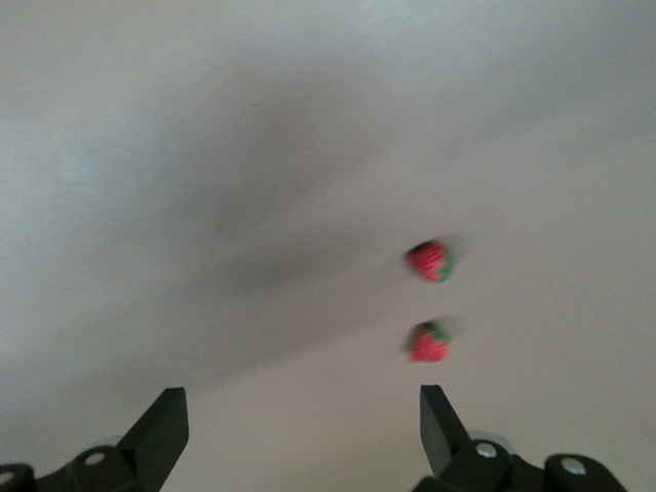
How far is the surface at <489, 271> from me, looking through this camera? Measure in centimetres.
That's 34.2cm.
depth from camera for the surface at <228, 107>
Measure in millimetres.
Somewhere near 283mm.
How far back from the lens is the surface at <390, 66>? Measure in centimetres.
About 26.8cm from the camera.
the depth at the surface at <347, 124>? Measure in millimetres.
Depth: 287mm.
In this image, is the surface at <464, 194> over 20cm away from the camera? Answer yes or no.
yes
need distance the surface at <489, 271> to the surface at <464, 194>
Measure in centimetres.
Somewhere around 7.7cm.
